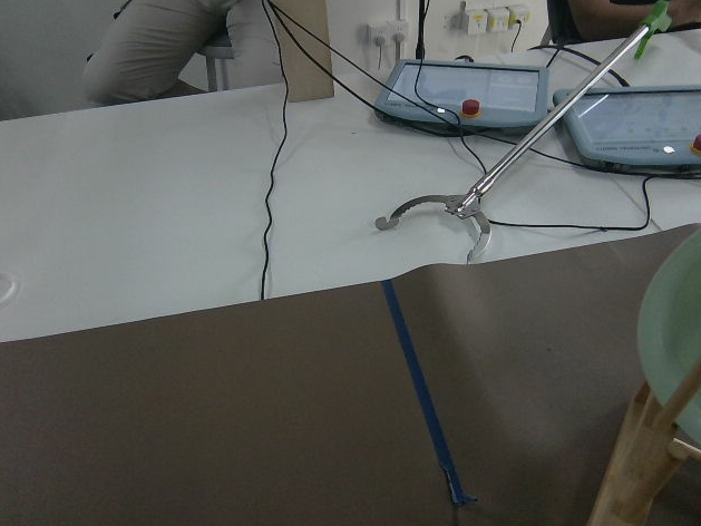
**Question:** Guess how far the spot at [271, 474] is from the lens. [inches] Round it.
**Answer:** Looks like 15 inches.

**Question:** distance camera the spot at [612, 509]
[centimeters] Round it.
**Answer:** Depth: 31 centimeters.

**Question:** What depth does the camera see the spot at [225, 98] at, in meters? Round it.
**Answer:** Depth: 1.05 meters.

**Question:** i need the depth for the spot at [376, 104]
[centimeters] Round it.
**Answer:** Around 93 centimeters.

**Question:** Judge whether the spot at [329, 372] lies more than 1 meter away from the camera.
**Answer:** no

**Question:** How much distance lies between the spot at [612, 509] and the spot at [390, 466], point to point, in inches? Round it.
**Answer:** The distance is about 6 inches.

